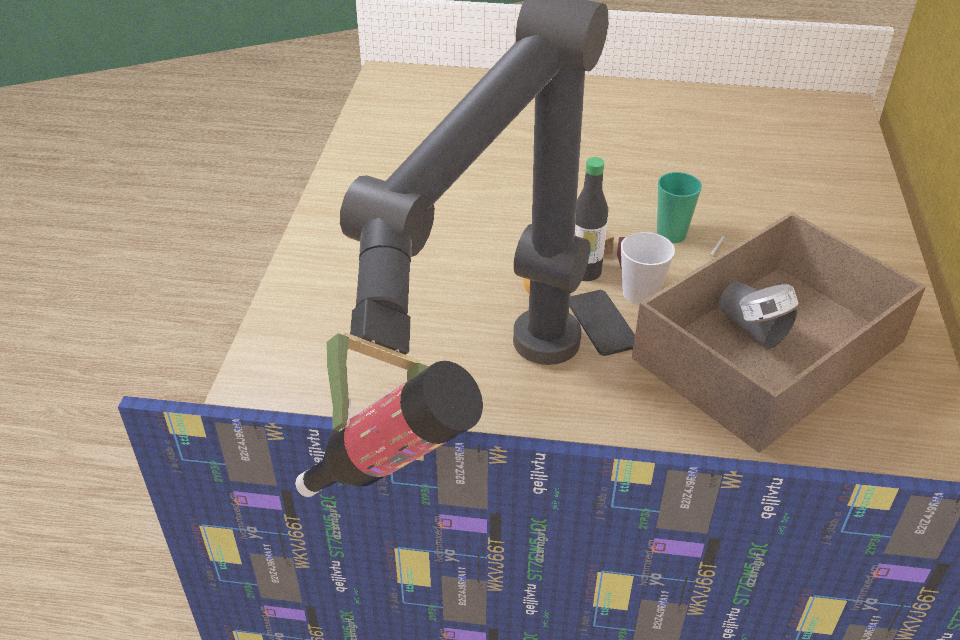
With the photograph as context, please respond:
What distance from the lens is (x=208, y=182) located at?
326.0cm

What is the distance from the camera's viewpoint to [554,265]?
1.456 metres

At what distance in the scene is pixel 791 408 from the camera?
4.705 ft

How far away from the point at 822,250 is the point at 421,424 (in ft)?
3.184

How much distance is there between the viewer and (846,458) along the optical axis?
143.8cm

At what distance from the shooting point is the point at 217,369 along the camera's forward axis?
2604 millimetres

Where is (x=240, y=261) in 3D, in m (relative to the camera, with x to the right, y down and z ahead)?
(-0.723, -0.177, 2.946)

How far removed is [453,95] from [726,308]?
3.008ft

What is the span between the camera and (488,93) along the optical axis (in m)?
1.215

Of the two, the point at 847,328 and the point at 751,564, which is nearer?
the point at 751,564

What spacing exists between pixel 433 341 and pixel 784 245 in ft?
2.128

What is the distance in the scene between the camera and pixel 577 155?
134.9cm

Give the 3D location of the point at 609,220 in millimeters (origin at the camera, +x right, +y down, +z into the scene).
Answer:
(249, -191, 1876)

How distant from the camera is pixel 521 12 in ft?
3.977

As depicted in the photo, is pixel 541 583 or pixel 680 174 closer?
pixel 541 583

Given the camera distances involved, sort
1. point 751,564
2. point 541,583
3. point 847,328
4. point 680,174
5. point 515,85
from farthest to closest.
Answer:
1. point 680,174
2. point 847,328
3. point 541,583
4. point 751,564
5. point 515,85

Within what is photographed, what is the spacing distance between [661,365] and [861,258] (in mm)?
392
